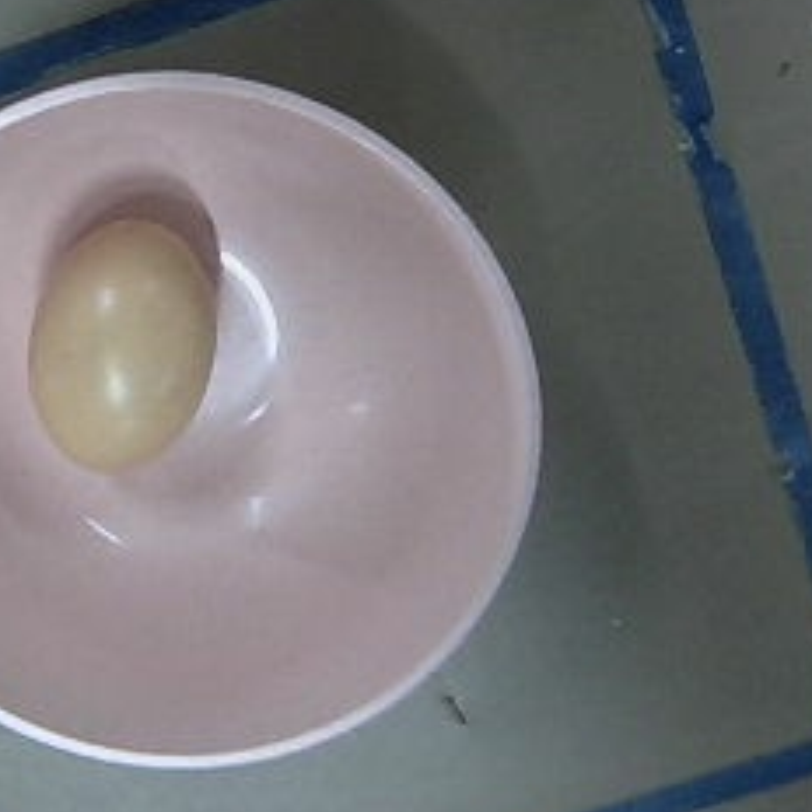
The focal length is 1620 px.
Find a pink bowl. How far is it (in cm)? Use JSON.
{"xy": [215, 607], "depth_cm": 37.8}
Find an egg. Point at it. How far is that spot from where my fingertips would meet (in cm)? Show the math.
Where the fingertips would meet: at (323, 810), depth ≈ 16.0 cm
Egg: at (131, 309), depth ≈ 36.6 cm
Ahead = object depth - fingertip depth = 36.6 - 16.0 = 20.6 cm
Right of the fingertips ≈ -2.8 cm
Down from the fingertips ≈ -3.8 cm
Total distance = √(ahead² + right² + down²) = √(20.6² + (-2.8)² + (-3.8)²) = 21.1 cm
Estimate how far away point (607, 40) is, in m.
0.385
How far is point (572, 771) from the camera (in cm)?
42.7
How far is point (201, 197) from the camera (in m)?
0.388
